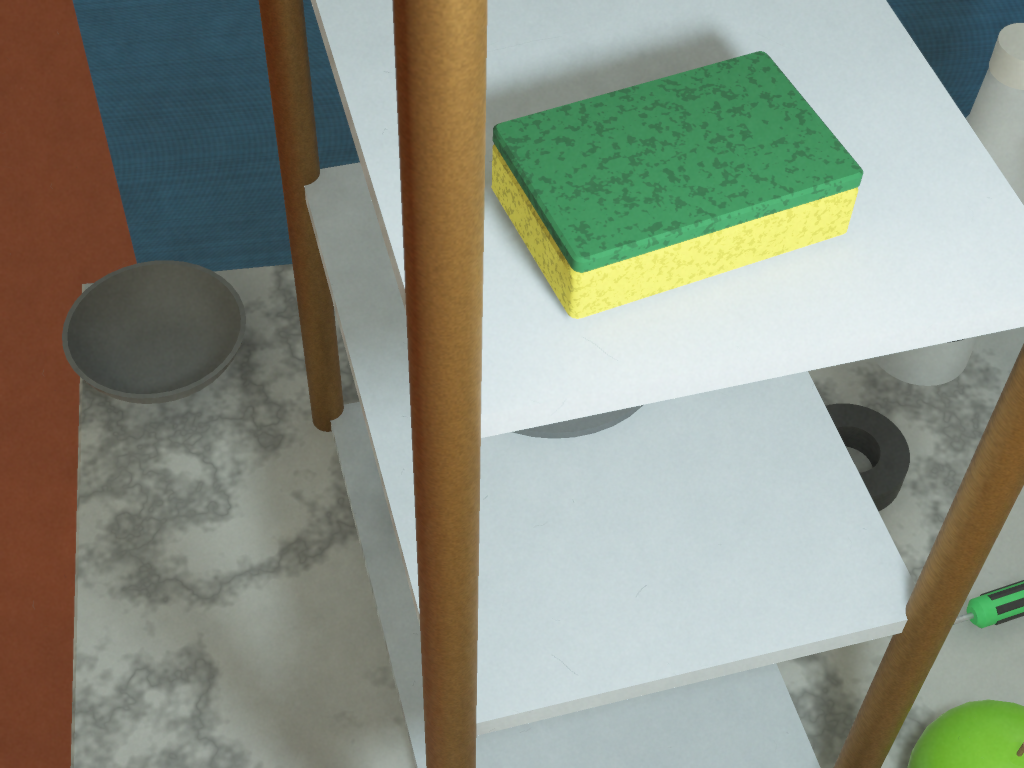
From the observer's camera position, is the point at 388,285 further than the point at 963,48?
No

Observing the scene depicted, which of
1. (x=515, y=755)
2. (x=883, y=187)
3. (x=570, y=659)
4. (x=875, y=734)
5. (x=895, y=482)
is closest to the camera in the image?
(x=883, y=187)

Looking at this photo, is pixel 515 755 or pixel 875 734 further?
pixel 515 755

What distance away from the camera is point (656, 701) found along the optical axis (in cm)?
76.1

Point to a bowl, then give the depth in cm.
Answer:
[154, 331], 91.0 cm

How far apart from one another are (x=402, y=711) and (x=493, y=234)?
1.240ft

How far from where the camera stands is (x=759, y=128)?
1.451ft

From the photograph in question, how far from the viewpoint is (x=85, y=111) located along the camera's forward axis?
2035 mm

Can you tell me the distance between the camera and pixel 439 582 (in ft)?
1.49

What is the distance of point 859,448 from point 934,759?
22.3 cm

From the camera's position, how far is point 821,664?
788 millimetres

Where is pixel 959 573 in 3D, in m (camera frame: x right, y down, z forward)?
(0.159, 0.067, 0.544)

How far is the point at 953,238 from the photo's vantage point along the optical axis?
453mm

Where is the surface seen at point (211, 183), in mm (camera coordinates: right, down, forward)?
(-247, -165, 1257)

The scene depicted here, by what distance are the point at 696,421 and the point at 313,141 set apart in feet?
0.73

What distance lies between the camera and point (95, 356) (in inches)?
34.99

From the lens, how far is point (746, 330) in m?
0.43

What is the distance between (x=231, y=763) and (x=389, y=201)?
389mm
